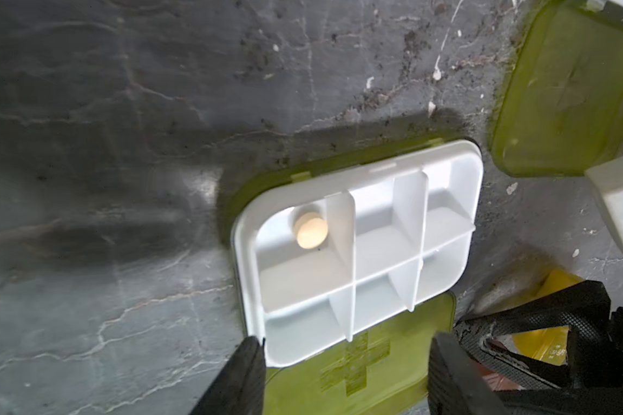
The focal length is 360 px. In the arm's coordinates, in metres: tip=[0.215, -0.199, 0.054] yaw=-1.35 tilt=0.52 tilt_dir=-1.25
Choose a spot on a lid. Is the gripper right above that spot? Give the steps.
Lid: at (583, 70)
Going straight down, the gripper lands at: (304, 290)
Error right in the image: about 0.144 m
Error up in the image: about 0.050 m
Image right, in the arm's axes = (cos(yaw), sin(yaw)) = (cos(-1.35), sin(-1.35)) = (0.219, -0.976)
Image up, in the arm's axes = (-sin(yaw), cos(yaw)) = (0.976, 0.219)
Move = error right * image right + error up * image up = 0.144 * (0.219, -0.976) + 0.050 * (0.976, 0.219) = (0.080, -0.130) m
Target = tip + move = (0.215, -0.199) + (0.080, -0.130) = (0.295, -0.329) m
Length of the move = sqrt(0.080^2 + (-0.130)^2) = 0.153 m
Lined up (within 0.02 m)? 0.153 >= 0.02, so no
